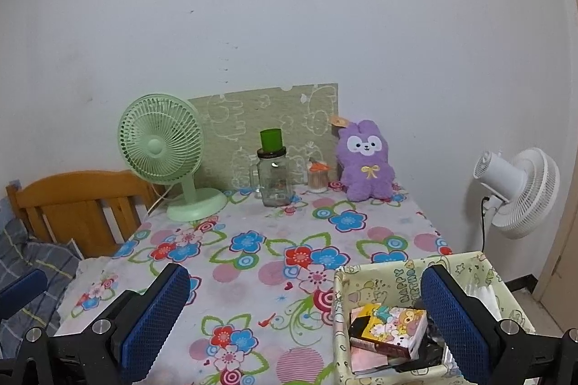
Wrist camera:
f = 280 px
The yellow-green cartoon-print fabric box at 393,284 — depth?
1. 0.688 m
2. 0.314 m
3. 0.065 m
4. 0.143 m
2.

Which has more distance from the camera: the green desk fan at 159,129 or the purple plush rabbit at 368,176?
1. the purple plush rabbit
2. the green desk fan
1.

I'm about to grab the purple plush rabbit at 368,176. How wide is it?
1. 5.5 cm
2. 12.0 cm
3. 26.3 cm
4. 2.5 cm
2.

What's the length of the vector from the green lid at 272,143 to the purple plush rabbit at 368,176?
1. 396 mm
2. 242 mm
2.

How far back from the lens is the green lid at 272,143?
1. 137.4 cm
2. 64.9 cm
2.

